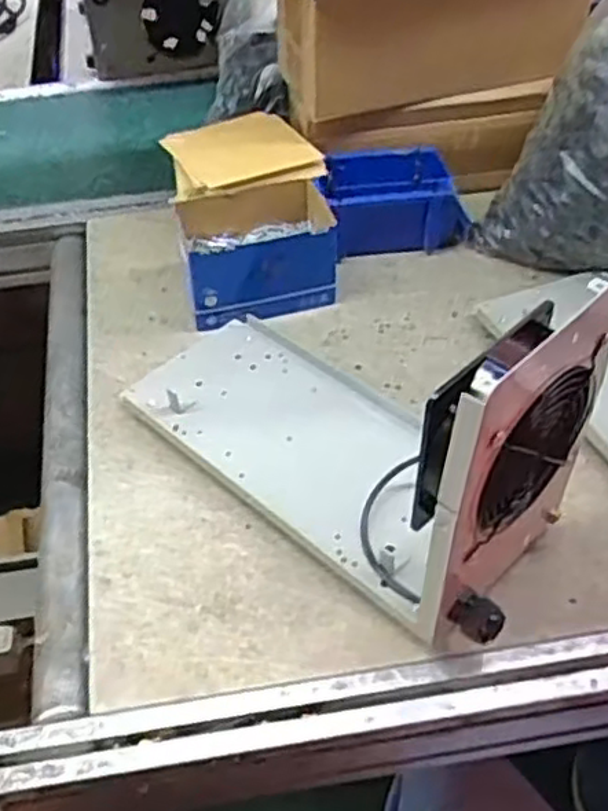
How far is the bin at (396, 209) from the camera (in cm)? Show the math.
Opposite edges: (322, 194), (458, 195)
Physical size ≈ 14.5 cm
Size in pixels = √((458 - 322)² + (195 - 194)²) = 136 px
Focal length ≈ 840 px
Distance from the camera = focal length · physical size / size in pixels = 840 · 14.5 / 136 = 89.6 cm
